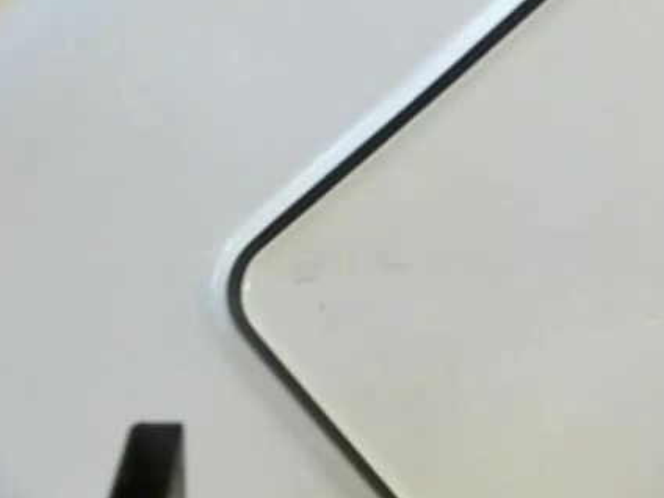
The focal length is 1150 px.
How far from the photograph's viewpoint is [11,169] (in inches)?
10.95

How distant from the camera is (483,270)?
279 millimetres

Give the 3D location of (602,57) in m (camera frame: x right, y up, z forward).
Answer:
(0.063, 0.045, 0.279)

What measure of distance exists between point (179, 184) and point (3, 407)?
0.230ft

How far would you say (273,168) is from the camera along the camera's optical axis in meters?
0.282

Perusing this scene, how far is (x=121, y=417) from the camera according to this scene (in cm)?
27.9

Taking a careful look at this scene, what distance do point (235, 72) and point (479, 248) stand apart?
2.86 inches

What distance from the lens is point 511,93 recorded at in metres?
0.279

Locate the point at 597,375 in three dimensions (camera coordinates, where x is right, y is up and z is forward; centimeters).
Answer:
(6.4, -3.1, 28.0)

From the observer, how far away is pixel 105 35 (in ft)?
0.917

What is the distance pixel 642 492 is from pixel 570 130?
0.090 m

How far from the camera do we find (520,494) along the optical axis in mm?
282

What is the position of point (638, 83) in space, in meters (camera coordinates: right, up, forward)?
(0.071, 0.038, 0.278)

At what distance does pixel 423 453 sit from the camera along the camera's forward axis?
0.924 ft

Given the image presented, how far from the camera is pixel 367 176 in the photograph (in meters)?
0.280

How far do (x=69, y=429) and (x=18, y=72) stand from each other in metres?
0.088

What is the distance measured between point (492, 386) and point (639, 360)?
35mm

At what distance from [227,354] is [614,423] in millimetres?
96
